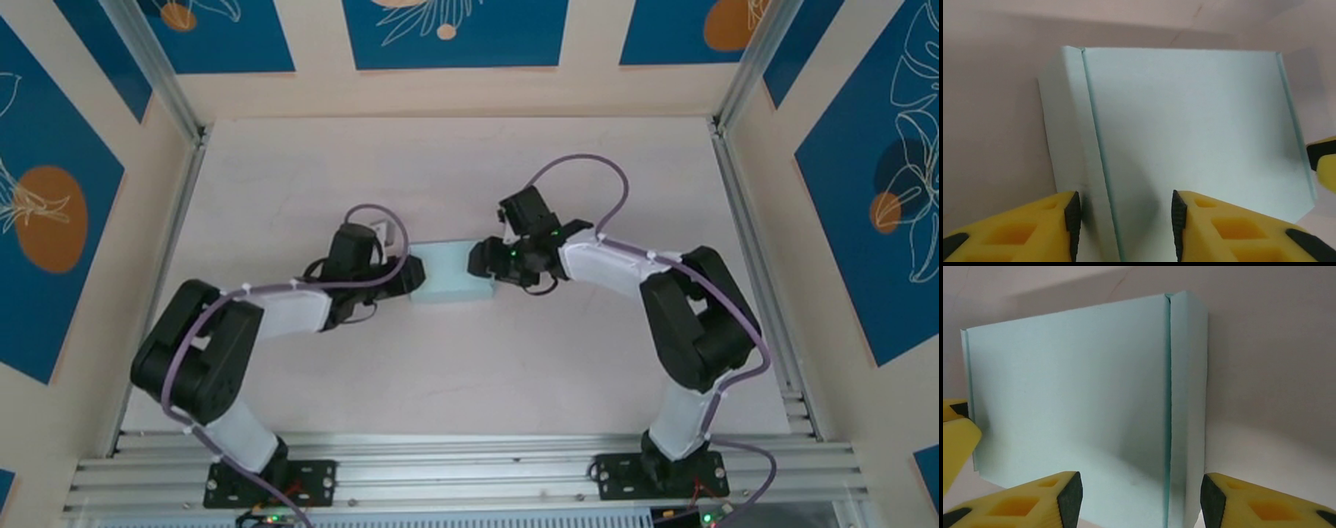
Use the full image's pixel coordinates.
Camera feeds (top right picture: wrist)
Prompt: What's the distance from the claw tips to the box at <1188, 140>? Answer in inches. Digits only.
Response: 1.6

